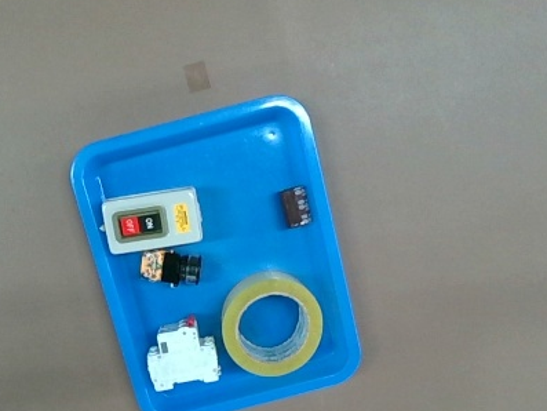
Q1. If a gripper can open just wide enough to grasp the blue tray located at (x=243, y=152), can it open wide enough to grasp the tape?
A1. Yes.

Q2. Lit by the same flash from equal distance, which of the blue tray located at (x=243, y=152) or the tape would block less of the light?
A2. The tape.

